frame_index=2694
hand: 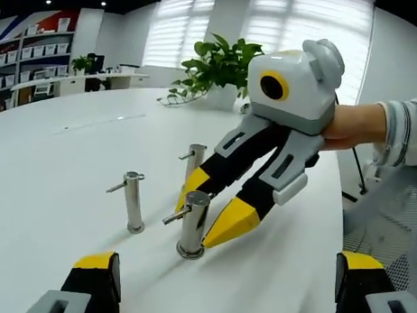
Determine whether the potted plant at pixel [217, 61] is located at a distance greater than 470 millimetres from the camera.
yep
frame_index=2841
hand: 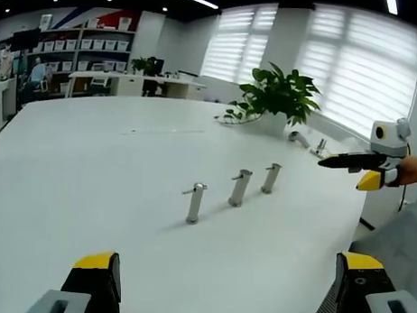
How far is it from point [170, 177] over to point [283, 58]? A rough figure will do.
about 2877 millimetres
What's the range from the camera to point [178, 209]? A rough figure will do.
about 286 millimetres
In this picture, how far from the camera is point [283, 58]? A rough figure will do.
about 2474 millimetres
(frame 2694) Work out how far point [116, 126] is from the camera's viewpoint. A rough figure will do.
about 441 millimetres
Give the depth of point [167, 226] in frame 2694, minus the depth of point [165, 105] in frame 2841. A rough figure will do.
-748 millimetres
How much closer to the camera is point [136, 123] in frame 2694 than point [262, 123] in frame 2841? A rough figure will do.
412 millimetres
